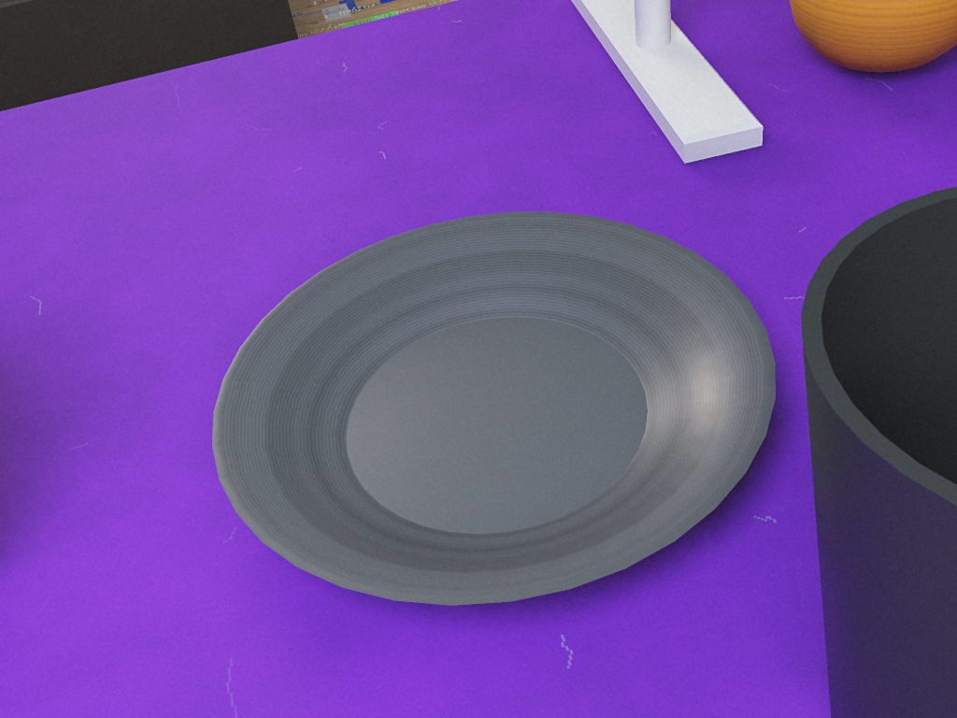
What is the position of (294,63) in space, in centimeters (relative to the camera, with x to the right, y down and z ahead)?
(-8.8, -14.1, 51.2)

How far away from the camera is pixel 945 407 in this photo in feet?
0.685

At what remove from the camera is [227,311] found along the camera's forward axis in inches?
14.59

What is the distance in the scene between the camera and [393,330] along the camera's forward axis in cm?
33.8

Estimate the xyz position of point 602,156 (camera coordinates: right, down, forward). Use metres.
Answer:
(0.048, -0.078, 0.412)

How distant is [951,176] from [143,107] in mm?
348

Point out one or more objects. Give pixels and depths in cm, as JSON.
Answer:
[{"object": "plate", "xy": [493, 408], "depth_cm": 31.1}]

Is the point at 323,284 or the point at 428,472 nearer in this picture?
the point at 428,472

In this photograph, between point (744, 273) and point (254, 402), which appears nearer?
point (254, 402)

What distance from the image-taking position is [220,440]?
29.2 cm

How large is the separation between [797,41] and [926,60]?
64 mm

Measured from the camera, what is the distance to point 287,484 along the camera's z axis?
285 mm

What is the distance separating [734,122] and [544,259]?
0.104 metres

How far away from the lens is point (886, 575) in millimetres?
159

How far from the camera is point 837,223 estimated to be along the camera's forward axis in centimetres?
36.0

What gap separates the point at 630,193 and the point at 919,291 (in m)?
0.206

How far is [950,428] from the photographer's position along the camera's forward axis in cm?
21.2

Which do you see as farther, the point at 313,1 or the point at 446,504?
the point at 313,1
